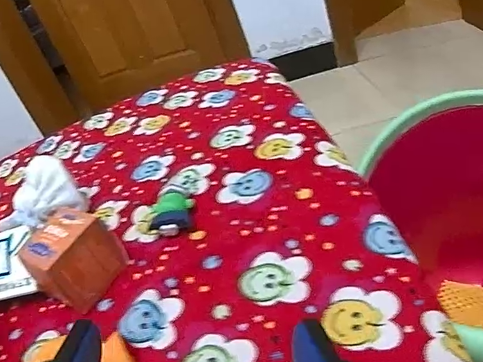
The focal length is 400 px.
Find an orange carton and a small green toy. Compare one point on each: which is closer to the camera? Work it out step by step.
Orange carton: pixel (73, 256), depth ~ 22.6 cm
Small green toy: pixel (173, 207), depth ~ 26.6 cm
Depths: 22.6 < 26.6
Answer: orange carton
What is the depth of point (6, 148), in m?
1.706
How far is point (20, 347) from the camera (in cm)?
23.8
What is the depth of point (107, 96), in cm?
190.8
